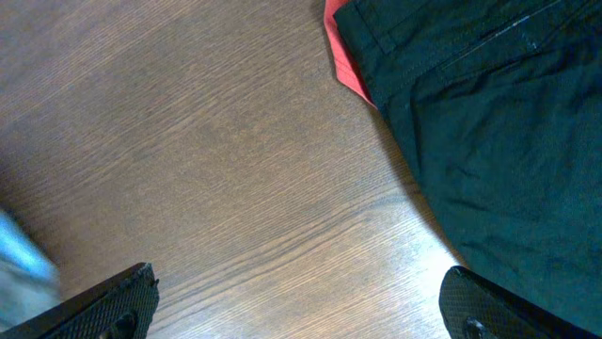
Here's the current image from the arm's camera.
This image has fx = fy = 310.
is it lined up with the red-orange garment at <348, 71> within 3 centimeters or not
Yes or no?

No.

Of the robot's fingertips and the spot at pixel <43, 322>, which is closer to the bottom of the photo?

The spot at pixel <43, 322> is nearer the bottom of the photo than the robot's fingertips.

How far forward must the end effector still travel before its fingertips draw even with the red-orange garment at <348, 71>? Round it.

Looking down the gripper's axis, the fingertips are behind the red-orange garment at <348, 71> by 23 centimeters.

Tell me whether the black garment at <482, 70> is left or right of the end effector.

To bring the tool in line with the black garment at <482, 70>, nudge it right.

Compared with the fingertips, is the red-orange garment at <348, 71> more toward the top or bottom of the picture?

The red-orange garment at <348, 71> is closer to the top edge than the fingertips.

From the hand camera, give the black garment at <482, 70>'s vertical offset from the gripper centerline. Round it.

In the end effector frame, the vertical misalignment between the approach axis and the black garment at <482, 70> is 4 centimeters up.

